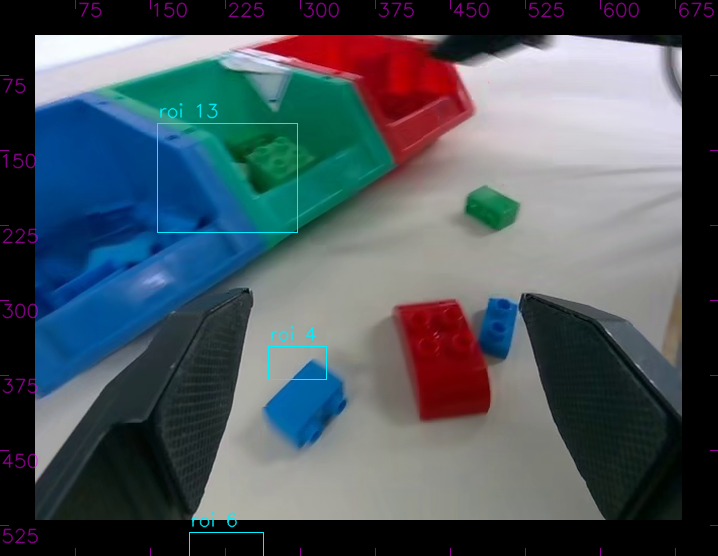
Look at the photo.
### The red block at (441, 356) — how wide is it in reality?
Something like 3.3 centimeters.

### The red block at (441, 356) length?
Probably 5.6 centimeters.

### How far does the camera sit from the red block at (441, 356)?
Looks like 18.0 centimeters.

